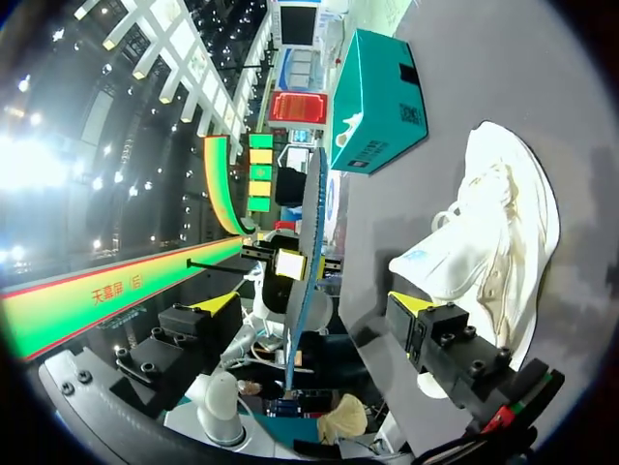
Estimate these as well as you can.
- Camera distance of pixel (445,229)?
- Pixel (445,229) has a depth from the camera of 14.4 centimeters.
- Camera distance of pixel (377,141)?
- Pixel (377,141) has a depth from the camera of 40.5 centimeters.
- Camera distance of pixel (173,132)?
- Pixel (173,132) has a depth from the camera of 488.5 centimeters.
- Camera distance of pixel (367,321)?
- Pixel (367,321) has a depth from the camera of 57.8 centimeters.
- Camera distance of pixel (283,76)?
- Pixel (283,76) has a depth from the camera of 629.0 centimeters.
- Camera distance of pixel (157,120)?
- Pixel (157,120) has a depth from the camera of 404.8 centimeters.
